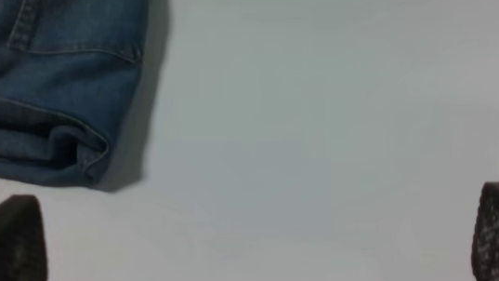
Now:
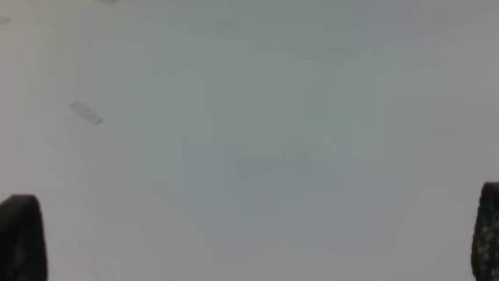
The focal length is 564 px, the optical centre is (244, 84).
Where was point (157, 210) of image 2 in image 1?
[156, 211]
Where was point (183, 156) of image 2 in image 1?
[182, 157]
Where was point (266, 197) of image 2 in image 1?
[265, 198]
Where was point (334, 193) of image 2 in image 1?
[334, 193]
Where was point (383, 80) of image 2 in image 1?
[382, 80]
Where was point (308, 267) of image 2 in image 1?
[309, 268]
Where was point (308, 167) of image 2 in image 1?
[308, 167]
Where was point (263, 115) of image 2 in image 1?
[262, 116]
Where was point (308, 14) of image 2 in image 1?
[306, 14]
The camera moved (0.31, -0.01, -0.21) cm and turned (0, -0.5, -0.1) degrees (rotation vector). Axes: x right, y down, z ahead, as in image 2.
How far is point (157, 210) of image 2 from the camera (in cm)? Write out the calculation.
In image 1: (156, 211)
Lens distortion: small
Corrected for the turn = (156, 211) rotated by (0, 0.5, 0.1) degrees = (161, 211)
Shift in x = 161 - 157 = 4 px, too small to triangulate
Estimated depth ≈ 40.8 cm
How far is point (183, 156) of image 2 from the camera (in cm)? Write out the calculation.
In image 1: (182, 157)
Lens distortion: small
Corrected for the turn = (182, 157) rotated by (0, 0.5, 0.1) degrees = (187, 157)
Shift in x = 187 - 183 = 4 px, too small to triangulate
Estimated depth ≈ 44.1 cm
